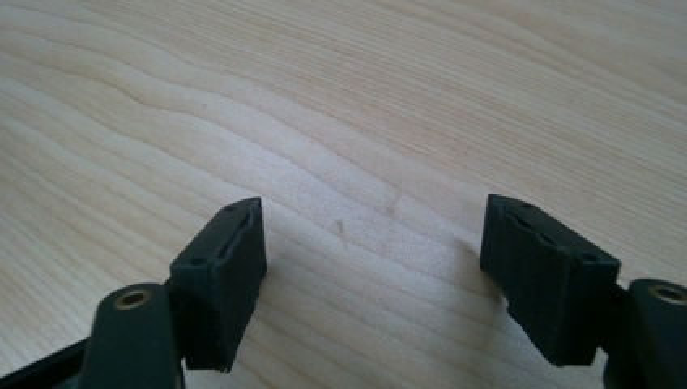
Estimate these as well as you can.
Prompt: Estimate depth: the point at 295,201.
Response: The depth is 11.9 cm.

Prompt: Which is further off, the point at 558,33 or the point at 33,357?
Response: Probably the point at 558,33.

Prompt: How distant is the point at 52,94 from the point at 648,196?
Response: Straight line: 23.1 cm.

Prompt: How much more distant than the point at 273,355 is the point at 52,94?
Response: The point at 52,94 sits 5.0 cm further back.

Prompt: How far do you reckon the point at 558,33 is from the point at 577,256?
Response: I get 14.5 cm.

